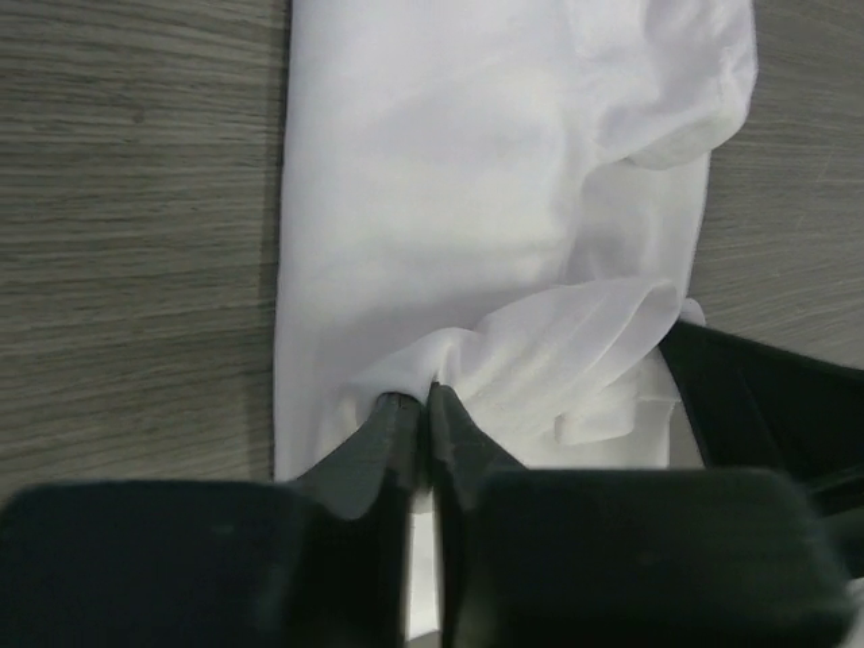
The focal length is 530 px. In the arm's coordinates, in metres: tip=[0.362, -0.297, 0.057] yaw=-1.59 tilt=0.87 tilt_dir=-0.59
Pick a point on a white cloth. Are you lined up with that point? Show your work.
White cloth: pixel (496, 158)
Spot straight below the gripper: (373, 369)
Offset right in the picture ≈ 0.042 m
Offset up in the picture ≈ 0.068 m
Picture right, in the arm's axes = (cos(yaw), sin(yaw)) = (cos(-1.59), sin(-1.59)) = (-0.019, -1.000)
Picture up, in the arm's axes = (-sin(yaw), cos(yaw)) = (1.000, -0.019)
Move = offset right × picture right + offset up × picture up = 0.042 × (-0.019, -1.000) + 0.068 × (1.000, -0.019) = (0.067, -0.043) m
Goal = tip + move = (0.362, -0.297) + (0.067, -0.043) = (0.429, -0.340) m
Length of the move = √(0.067² + (-0.043)²) = 0.080 m
Lined up (within 0.02 m)? 0.080 ≥ 0.02, so no
